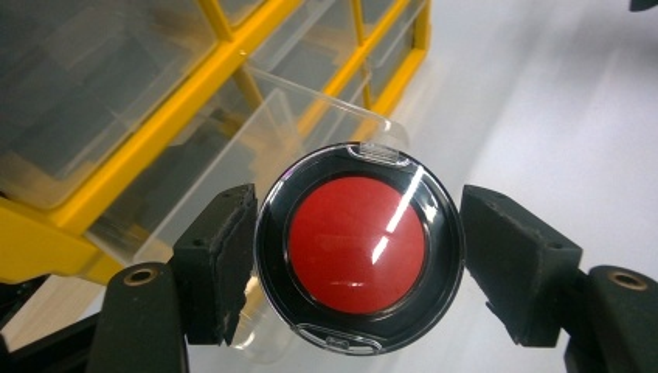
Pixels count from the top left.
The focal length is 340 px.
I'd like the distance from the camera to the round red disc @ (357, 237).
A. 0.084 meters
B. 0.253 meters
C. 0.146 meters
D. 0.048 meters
A
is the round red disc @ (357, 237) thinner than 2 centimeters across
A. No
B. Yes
A
